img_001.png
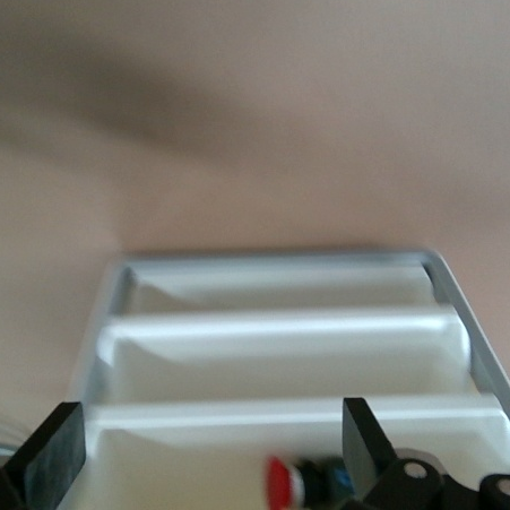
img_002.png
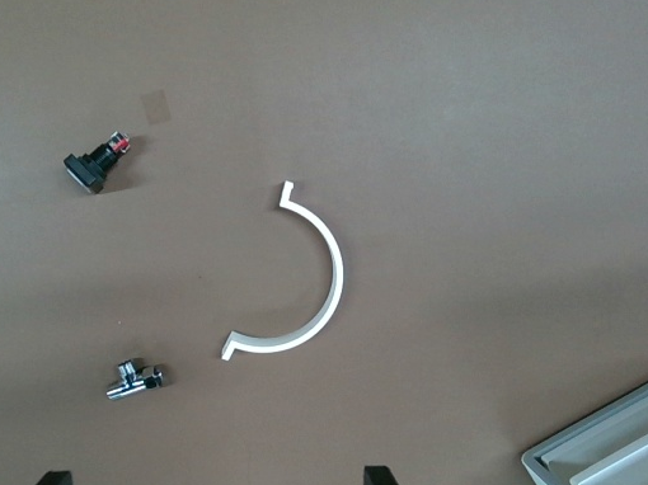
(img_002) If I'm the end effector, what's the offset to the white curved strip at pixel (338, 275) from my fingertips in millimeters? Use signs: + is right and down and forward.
(99, -51, 346)
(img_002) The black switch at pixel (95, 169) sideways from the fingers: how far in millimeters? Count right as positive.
-137
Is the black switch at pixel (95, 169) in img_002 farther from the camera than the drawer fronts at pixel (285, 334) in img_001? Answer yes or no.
yes
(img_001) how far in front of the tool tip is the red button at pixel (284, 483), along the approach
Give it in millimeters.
109
